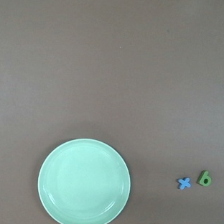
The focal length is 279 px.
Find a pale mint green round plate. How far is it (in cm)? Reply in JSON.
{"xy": [83, 184], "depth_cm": 62.4}
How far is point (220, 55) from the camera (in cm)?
61.5
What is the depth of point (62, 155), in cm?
61.5
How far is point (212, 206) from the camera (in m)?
0.641
